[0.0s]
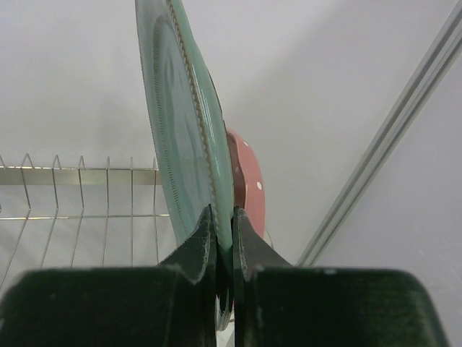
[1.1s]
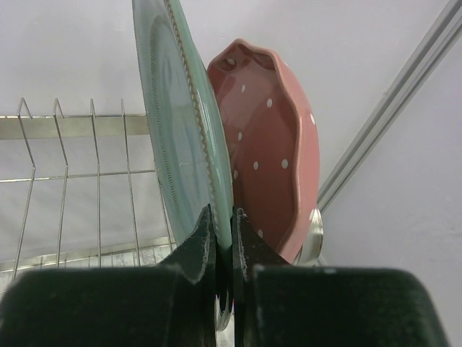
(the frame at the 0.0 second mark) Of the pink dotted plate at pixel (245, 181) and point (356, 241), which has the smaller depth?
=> Looks like the pink dotted plate at pixel (245, 181).
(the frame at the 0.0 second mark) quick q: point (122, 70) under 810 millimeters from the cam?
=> yes
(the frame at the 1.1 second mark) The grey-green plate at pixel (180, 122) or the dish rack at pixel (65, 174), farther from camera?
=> It would be the dish rack.
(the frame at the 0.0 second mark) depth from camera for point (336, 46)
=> Roughly 387 millimeters.
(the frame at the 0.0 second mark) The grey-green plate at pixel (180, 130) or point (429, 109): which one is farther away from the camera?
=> It would be point (429, 109).
